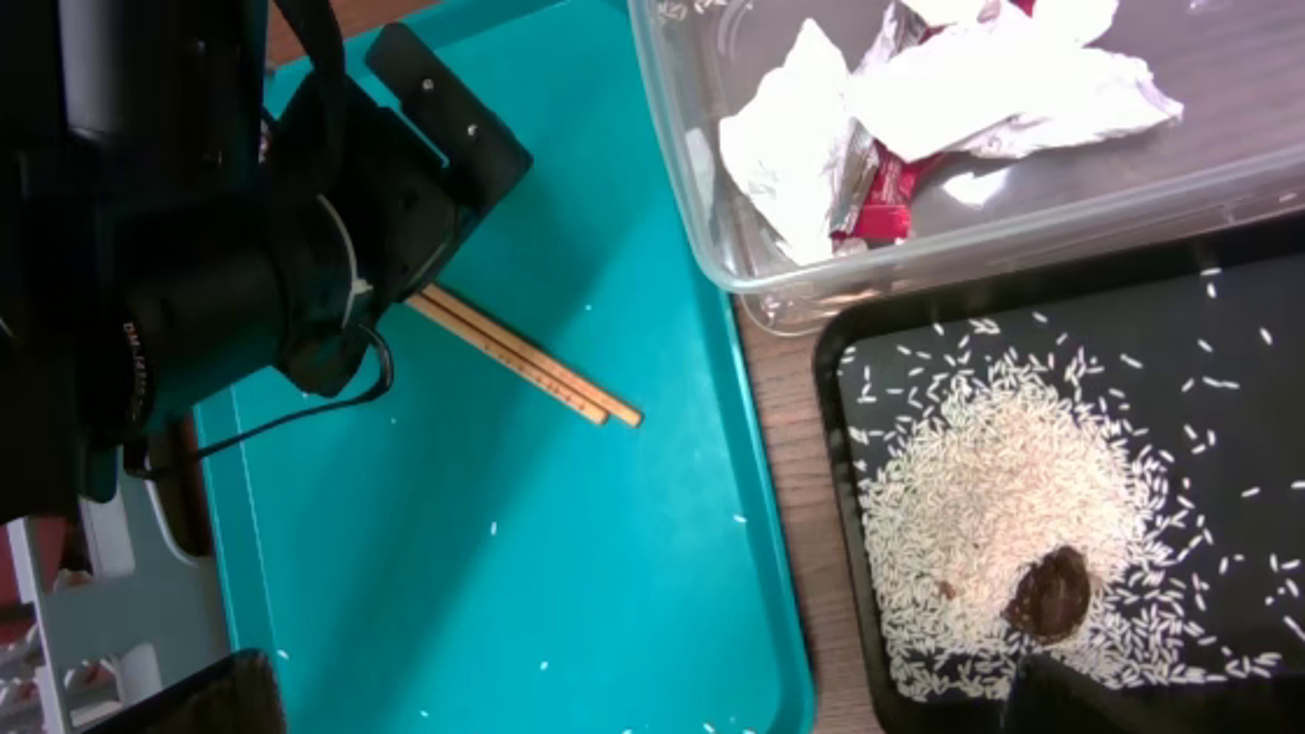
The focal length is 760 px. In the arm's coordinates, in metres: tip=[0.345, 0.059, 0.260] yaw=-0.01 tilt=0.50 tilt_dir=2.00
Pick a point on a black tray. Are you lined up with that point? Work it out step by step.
Black tray: pixel (1294, 269)
Where the gripper would land: (770, 507)
Error right in the image ≈ 0.209 m
Error up in the image ≈ 0.100 m
Image right, in the arm's axes = (cos(yaw), sin(yaw)) = (cos(-0.01), sin(-0.01)) = (1.000, -0.010)
Image up, in the arm's axes = (-sin(yaw), cos(yaw)) = (0.010, 1.000)
Move = error right × image right + error up × image up = 0.209 × (1.000, -0.010) + 0.100 × (0.010, 1.000) = (0.210, 0.098) m
Goal = tip + move = (0.345, 0.059) + (0.210, 0.098) = (0.555, 0.157) m
Distance to move = √(0.210² + 0.098²) = 0.232 m
Lined up (within 0.02 m)? 0.232 ≥ 0.02, so no
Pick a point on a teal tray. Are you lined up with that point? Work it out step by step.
Teal tray: pixel (509, 574)
Where the gripper would land: (770, 507)
Error right in the image ≈ -0.133 m
Error up in the image ≈ -0.038 m
Image right, in the arm's axes = (cos(yaw), sin(yaw)) = (cos(-0.01), sin(-0.01)) = (1.000, -0.010)
Image up, in the arm's axes = (-sin(yaw), cos(yaw)) = (0.010, 1.000)
Move = error right × image right + error up × image up = -0.133 × (1.000, -0.010) + (-0.038) × (0.010, 1.000) = (-0.133, -0.037) m
Goal = tip + move = (0.345, 0.059) + (-0.133, -0.037) = (0.212, 0.022) m
Distance to move = √((-0.133)² + (-0.037)²) = 0.138 m
Lined up (within 0.02 m)? 0.138 ≥ 0.02, so no
